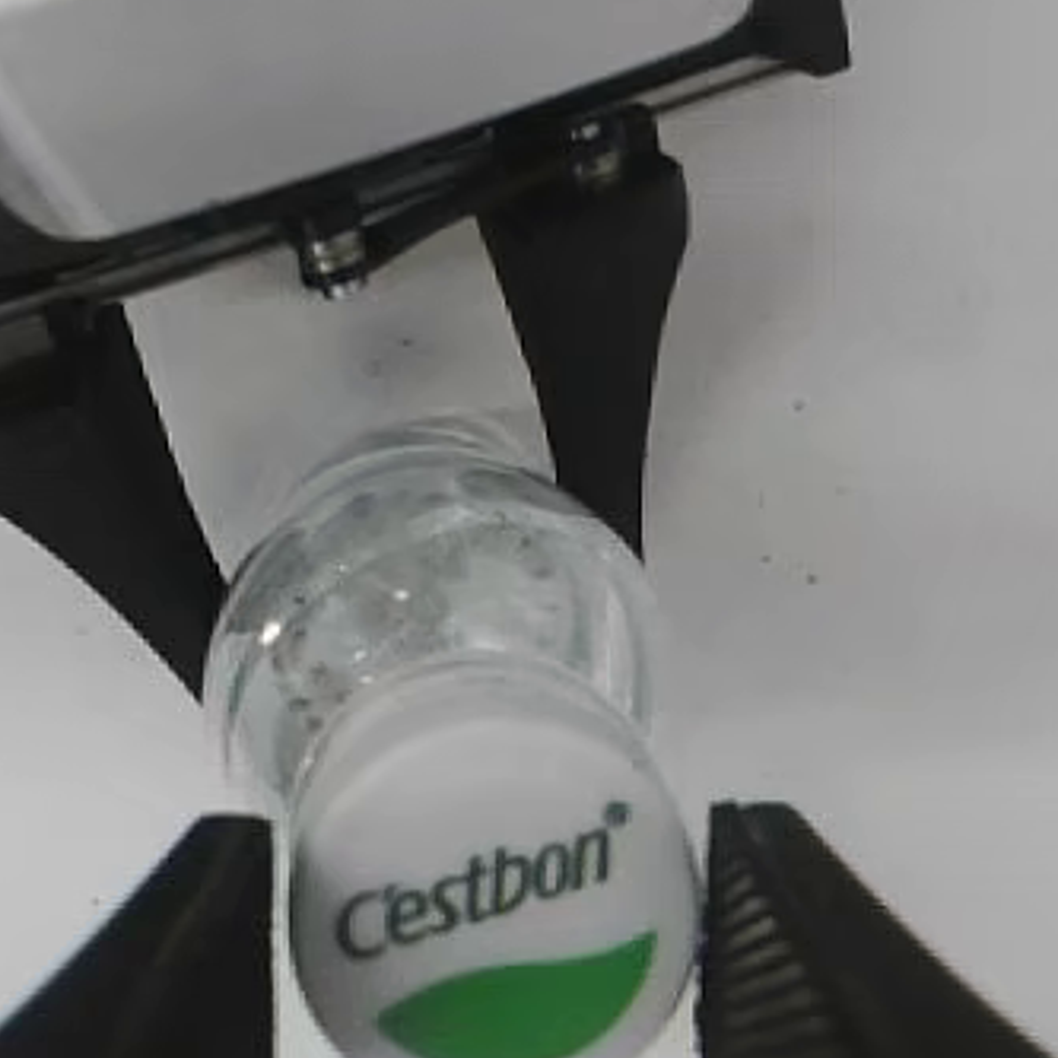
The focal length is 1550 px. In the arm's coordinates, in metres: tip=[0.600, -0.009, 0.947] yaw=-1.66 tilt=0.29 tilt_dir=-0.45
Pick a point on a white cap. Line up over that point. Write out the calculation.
White cap: at (490, 942)
Spot straight below the gripper: (497, 929)
Error right in the image ≈ -0.001 m
Error up in the image ≈ 0.000 m
Image right, in the arm's axes = (cos(yaw), sin(yaw)) = (cos(-1.66), sin(-1.66)) = (-0.089, -0.996)
Image up, in the arm's axes = (-sin(yaw), cos(yaw)) = (0.996, -0.089)
Move = error right × image right + error up × image up = -0.001 × (-0.089, -0.996) + 0.000 × (0.996, -0.089) = (0.000, 0.001) m
Target = tip + move = (0.600, -0.009) + (0.000, 0.001) = (0.600, -0.008) m
Distance to move = √(0.000² + 0.001²) = 0.001 m
Lined up before the move (within 0.02 m)? 0.001 < 0.02, so yes
